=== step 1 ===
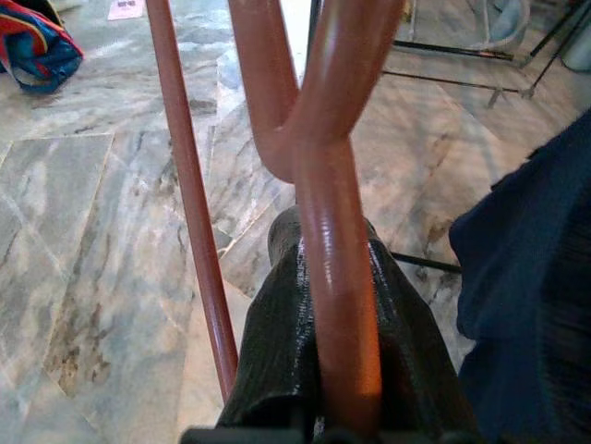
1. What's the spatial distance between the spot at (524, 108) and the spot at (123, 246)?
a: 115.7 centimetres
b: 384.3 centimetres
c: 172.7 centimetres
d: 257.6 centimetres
a: 115.7 centimetres
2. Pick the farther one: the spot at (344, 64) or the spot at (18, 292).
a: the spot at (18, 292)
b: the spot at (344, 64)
a: the spot at (18, 292)
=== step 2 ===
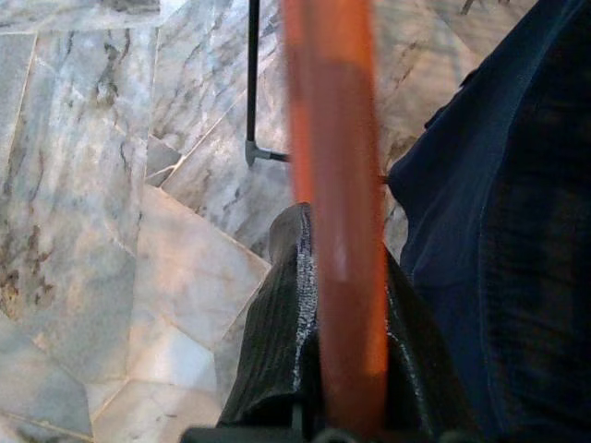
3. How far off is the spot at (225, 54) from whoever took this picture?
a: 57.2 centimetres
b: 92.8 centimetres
b: 92.8 centimetres
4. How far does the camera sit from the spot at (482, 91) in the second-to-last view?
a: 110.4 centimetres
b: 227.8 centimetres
a: 110.4 centimetres
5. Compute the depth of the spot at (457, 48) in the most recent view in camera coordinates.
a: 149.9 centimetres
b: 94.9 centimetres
b: 94.9 centimetres
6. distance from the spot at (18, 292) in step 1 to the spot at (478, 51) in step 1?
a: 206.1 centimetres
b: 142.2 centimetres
b: 142.2 centimetres
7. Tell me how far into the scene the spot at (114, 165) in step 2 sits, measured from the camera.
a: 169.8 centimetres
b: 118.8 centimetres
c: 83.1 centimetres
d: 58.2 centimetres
c: 83.1 centimetres
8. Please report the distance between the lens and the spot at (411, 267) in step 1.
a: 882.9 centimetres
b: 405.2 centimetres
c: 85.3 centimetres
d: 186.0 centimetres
c: 85.3 centimetres
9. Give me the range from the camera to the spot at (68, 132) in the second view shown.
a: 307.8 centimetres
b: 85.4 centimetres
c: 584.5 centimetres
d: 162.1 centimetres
b: 85.4 centimetres
